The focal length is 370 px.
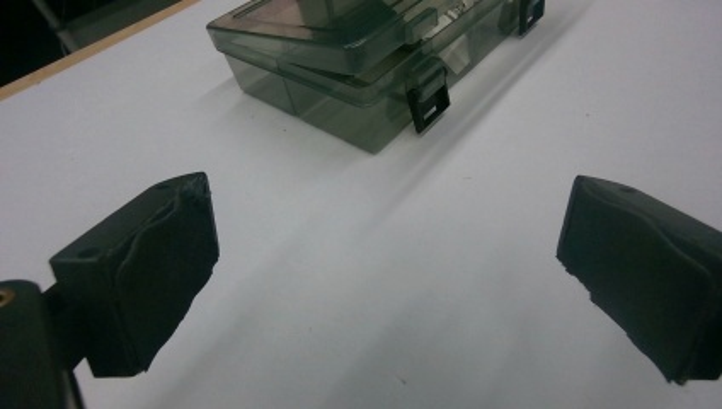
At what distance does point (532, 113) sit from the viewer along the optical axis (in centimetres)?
19.7

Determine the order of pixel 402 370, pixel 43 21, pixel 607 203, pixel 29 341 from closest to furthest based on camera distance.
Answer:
1. pixel 29 341
2. pixel 607 203
3. pixel 402 370
4. pixel 43 21

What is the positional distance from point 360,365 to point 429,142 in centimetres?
11.8

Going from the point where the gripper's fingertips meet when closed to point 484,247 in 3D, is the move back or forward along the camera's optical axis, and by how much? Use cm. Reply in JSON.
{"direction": "forward", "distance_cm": 3.6}

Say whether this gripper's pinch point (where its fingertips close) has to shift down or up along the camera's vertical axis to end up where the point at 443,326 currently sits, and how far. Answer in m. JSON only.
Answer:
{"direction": "down", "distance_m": 0.037}

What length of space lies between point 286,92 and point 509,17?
5.97 inches

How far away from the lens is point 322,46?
0.16 m

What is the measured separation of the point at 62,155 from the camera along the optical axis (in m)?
0.24

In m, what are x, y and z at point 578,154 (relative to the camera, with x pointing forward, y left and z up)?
(0.174, -0.104, 0.023)

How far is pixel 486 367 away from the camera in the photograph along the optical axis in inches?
4.71

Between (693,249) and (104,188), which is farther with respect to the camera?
(104,188)

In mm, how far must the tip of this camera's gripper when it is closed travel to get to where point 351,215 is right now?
60

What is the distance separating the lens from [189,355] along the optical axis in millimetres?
138

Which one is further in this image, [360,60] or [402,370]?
[360,60]

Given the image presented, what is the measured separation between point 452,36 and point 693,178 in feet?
0.41

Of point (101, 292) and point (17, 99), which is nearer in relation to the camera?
point (101, 292)

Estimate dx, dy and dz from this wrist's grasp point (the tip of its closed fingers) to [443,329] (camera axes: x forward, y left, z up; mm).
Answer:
(17, -19, -38)

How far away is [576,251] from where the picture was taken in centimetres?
8.5

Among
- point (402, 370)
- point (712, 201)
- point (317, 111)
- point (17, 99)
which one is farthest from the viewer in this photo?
point (17, 99)

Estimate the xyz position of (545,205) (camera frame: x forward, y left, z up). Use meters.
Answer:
(0.158, -0.080, -0.001)

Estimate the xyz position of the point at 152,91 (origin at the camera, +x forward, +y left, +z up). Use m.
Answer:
(0.282, 0.160, 0.087)

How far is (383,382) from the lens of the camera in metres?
0.12

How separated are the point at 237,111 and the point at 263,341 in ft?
0.53

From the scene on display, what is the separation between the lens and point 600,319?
0.407ft

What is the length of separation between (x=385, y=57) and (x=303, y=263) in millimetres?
101

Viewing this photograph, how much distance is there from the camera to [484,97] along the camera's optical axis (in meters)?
0.21

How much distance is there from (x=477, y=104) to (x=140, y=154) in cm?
20.7
